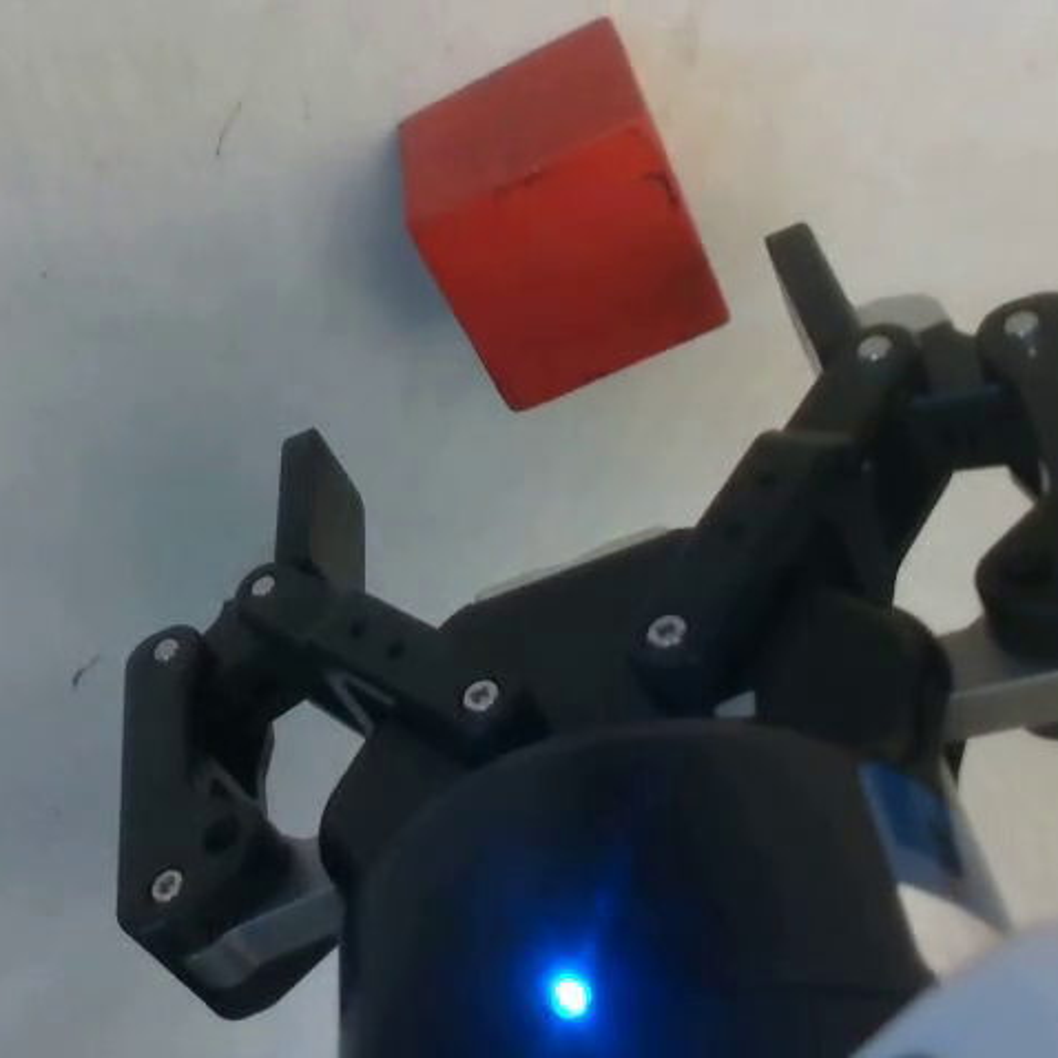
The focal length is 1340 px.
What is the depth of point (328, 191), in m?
0.30
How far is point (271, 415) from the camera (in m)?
0.34
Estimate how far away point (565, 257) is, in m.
0.26
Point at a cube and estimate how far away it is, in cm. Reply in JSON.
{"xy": [563, 209], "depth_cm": 24.9}
